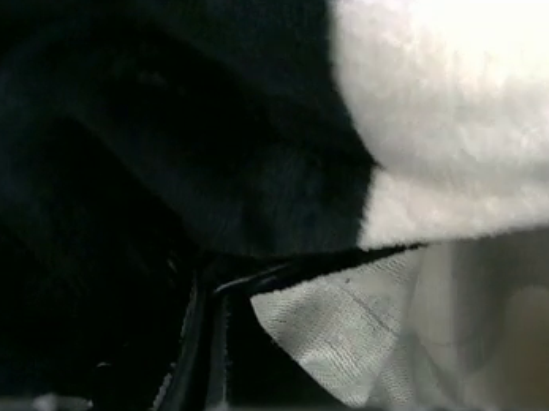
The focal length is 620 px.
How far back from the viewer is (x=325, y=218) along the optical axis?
9.9cm

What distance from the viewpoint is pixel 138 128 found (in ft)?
0.326

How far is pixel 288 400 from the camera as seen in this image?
0.074 meters

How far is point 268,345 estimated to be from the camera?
97mm

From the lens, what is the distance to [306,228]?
9.9cm

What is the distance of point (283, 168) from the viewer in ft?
0.322
